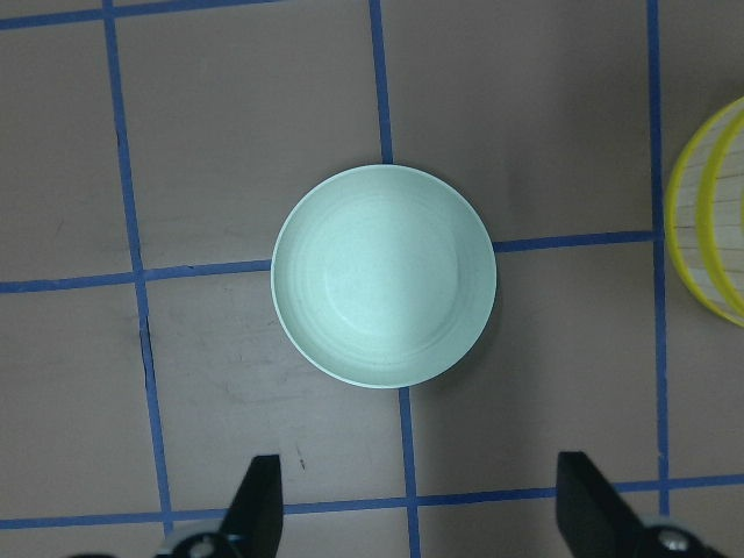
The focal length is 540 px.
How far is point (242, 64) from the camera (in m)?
0.487
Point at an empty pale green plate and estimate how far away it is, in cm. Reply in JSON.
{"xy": [384, 274], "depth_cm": 49.7}
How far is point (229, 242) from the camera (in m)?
0.503
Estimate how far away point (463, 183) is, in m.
0.491
